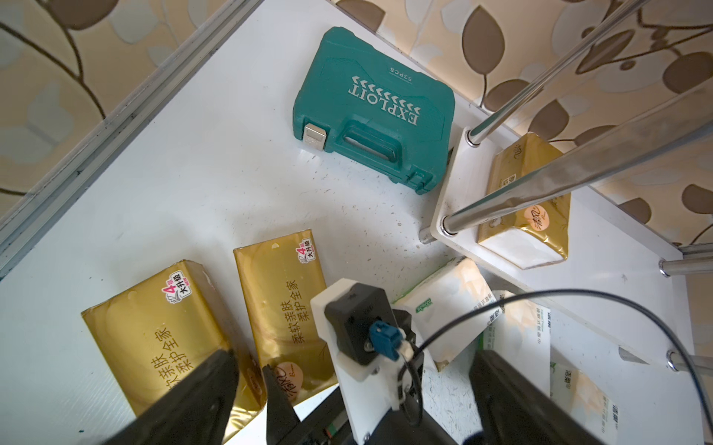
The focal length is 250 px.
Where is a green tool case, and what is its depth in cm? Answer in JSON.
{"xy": [372, 110], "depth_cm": 37.6}
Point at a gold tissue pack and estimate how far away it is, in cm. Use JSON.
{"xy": [278, 264], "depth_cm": 26.1}
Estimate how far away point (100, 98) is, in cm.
33.4
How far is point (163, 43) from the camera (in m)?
0.38
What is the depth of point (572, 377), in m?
0.37
